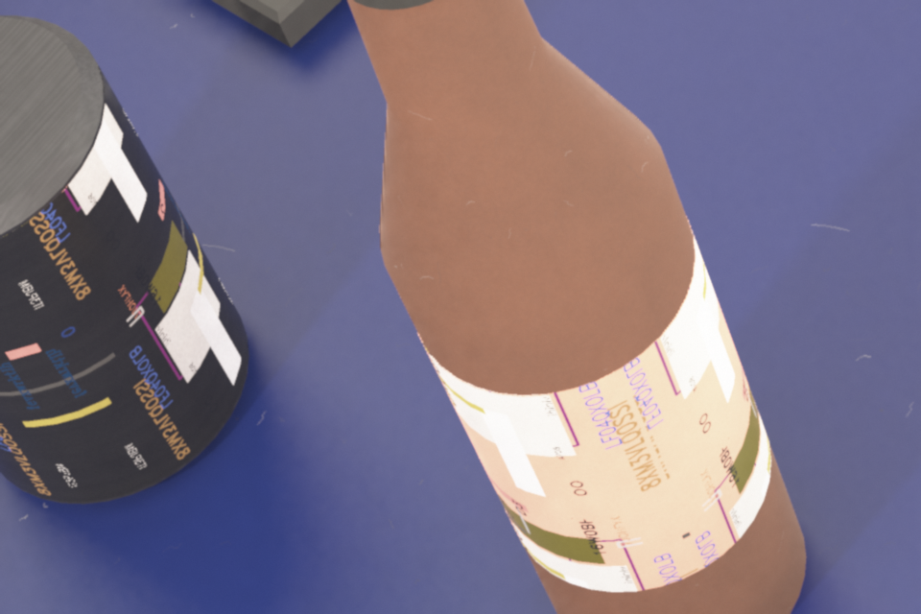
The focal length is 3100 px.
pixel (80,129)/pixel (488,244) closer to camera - pixel (488,244)
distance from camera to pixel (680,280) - 620 mm
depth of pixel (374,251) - 811 mm
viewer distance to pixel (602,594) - 680 mm
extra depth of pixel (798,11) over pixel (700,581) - 142 mm
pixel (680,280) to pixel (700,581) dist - 87 mm
